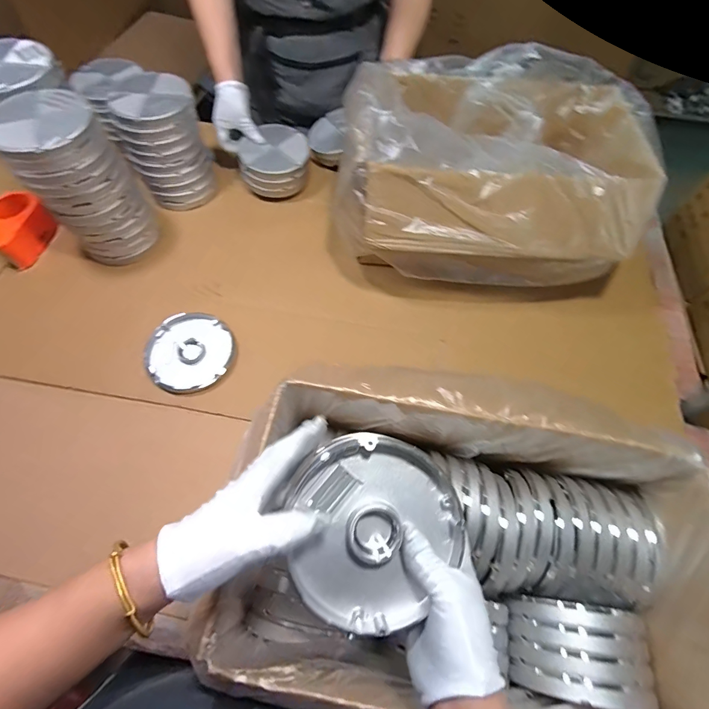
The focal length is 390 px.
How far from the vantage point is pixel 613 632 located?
38.5cm

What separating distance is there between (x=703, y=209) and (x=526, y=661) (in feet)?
3.097

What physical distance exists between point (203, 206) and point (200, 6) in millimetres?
319

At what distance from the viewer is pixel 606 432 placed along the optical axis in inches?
15.51

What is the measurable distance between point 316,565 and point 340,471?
72 mm

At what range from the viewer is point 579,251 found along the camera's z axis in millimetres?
591

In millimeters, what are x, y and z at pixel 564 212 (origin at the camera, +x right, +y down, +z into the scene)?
(302, -203, 552)

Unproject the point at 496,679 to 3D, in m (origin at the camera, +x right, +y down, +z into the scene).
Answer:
(0.096, 0.219, 0.260)

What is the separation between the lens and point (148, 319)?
66.9cm

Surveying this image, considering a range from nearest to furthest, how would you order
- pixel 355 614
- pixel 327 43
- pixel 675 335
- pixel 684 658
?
pixel 355 614, pixel 684 658, pixel 675 335, pixel 327 43

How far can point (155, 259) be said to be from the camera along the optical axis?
697 millimetres

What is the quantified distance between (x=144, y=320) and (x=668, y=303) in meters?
0.937

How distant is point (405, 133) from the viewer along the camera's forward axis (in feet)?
1.656

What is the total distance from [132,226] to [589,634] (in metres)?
0.830

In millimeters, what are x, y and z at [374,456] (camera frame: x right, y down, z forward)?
(16, 83, 315)

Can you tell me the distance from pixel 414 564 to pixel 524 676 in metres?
0.234

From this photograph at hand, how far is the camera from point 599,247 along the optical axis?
0.582 meters

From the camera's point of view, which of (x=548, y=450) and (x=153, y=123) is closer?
(x=548, y=450)

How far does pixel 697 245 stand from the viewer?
827 millimetres

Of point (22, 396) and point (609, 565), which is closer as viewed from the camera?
point (609, 565)

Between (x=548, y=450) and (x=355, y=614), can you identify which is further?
(x=548, y=450)

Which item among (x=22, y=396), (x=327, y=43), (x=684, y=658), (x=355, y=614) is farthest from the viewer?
(x=327, y=43)

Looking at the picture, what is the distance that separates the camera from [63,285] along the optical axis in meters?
0.677
